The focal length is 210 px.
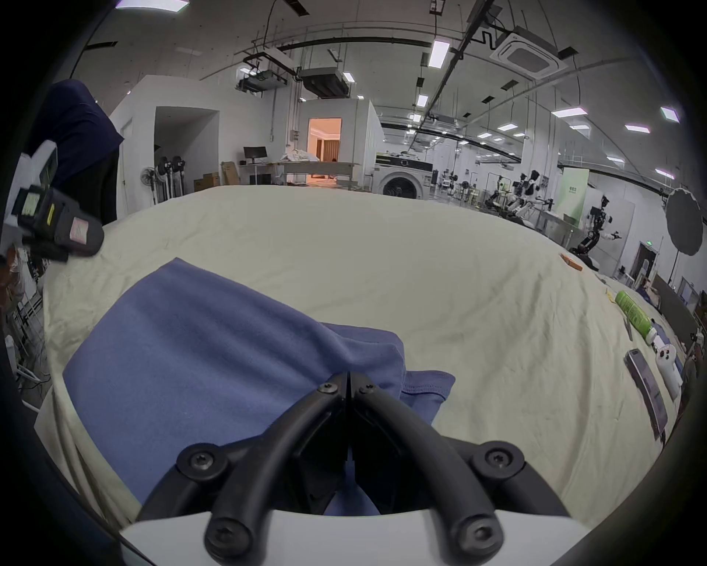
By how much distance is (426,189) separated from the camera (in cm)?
191.4

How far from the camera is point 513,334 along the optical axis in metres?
0.177

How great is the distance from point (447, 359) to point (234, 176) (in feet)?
21.006

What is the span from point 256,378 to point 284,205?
1.862 ft

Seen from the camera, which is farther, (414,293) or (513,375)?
(414,293)

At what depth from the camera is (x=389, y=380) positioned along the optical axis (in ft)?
0.350

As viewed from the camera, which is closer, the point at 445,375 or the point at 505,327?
the point at 445,375

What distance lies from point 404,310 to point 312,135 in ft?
26.716

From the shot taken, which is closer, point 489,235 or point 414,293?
point 414,293

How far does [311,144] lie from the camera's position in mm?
6327

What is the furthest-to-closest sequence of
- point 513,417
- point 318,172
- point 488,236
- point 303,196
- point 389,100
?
point 389,100 > point 318,172 > point 303,196 > point 488,236 > point 513,417

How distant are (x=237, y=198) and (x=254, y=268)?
609 mm

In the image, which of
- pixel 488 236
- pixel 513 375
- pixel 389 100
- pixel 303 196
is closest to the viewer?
pixel 513 375

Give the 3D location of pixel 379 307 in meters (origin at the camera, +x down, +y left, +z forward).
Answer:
(0.023, -0.026, 0.205)

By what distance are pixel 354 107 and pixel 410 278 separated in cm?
751.8

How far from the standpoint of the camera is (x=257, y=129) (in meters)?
4.948

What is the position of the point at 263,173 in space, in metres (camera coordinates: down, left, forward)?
(-3.336, 2.749, 5.415)

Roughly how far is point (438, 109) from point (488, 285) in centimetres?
900.2

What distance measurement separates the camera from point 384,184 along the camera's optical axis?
6.480 feet

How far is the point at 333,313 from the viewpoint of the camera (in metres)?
0.192

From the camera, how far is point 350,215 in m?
0.507

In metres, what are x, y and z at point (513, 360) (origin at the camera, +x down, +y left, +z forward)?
(0.071, -0.148, 0.149)

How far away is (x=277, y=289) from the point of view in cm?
21.5
